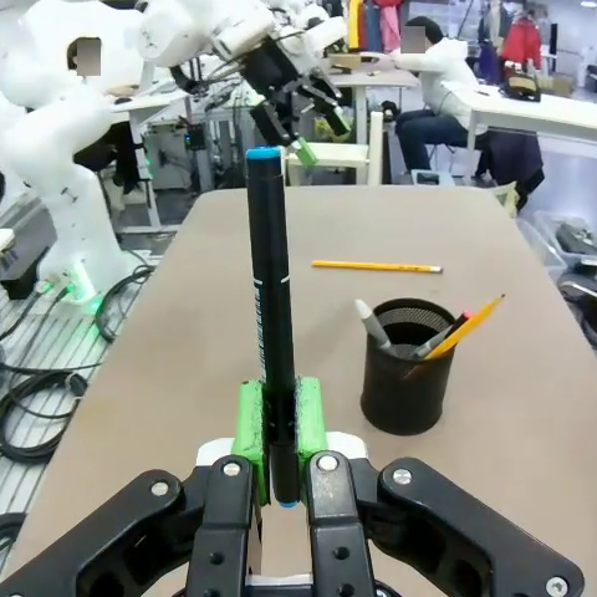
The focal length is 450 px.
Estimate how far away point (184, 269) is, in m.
0.66
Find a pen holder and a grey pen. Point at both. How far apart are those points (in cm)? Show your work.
Pen holder: pixel (403, 388), depth ≈ 36.6 cm
Grey pen: pixel (370, 320), depth ≈ 35.9 cm
Gap in the image plane ≈ 6.6 cm
Depth gap = 36.6 − 35.9 = 0.7 cm
Straight-line distance = √(gap in the image plane² + depth gap²) = √(6.6² + 0.7²) = 6.6 cm
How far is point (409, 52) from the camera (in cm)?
234.4
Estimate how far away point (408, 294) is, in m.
0.57
